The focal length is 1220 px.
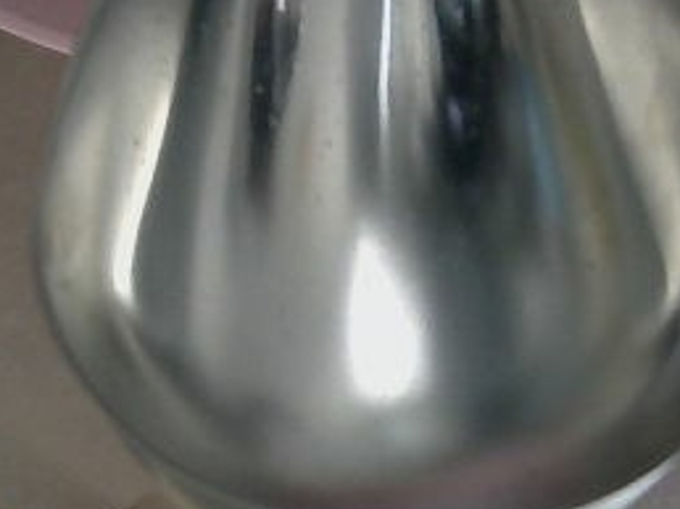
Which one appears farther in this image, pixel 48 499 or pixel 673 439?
pixel 48 499

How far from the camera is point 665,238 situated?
13.2 cm

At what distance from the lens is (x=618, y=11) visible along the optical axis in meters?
0.14

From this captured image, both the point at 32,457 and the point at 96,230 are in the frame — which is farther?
the point at 32,457

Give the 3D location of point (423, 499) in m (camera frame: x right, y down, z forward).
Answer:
(0.008, 0.025, 0.122)

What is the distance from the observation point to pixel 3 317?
36.1 centimetres

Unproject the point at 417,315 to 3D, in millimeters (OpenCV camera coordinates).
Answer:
(8, 6, 124)

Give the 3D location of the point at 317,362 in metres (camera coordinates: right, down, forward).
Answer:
(-0.002, 0.011, 0.124)

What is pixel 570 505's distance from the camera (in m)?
0.13

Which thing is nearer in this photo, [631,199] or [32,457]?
[631,199]

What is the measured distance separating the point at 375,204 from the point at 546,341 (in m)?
0.02

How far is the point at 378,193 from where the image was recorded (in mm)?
127

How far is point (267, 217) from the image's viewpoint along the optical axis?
128 millimetres

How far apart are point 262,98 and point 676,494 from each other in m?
0.32

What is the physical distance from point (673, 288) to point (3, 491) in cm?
30.0

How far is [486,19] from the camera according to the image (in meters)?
0.14

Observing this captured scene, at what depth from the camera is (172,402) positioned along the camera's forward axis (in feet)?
0.42

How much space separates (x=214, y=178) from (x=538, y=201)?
1.35 inches

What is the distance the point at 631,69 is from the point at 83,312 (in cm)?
6.7

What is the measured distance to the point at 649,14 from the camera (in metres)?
0.15

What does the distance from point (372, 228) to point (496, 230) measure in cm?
1.3
